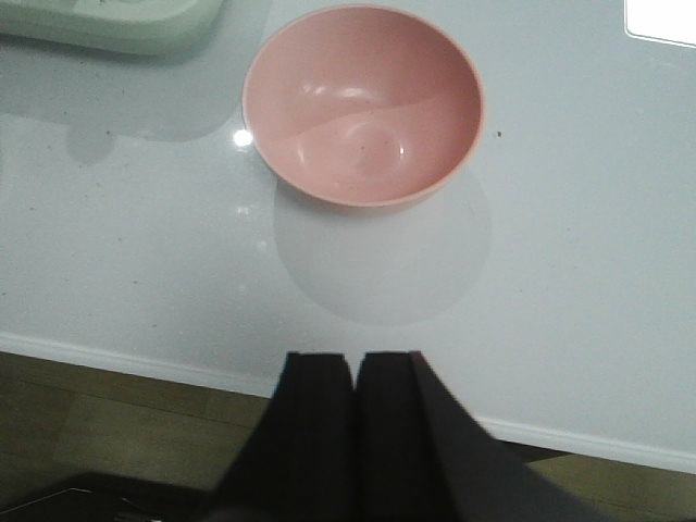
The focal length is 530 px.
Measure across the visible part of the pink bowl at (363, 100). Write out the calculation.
True size ≈ 13.5 cm
Edges: (243, 105), (482, 105)
Apparent size = 482 − 243 = 239 px
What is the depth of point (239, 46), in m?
0.382
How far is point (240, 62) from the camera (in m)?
0.377
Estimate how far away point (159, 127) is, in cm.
35.6
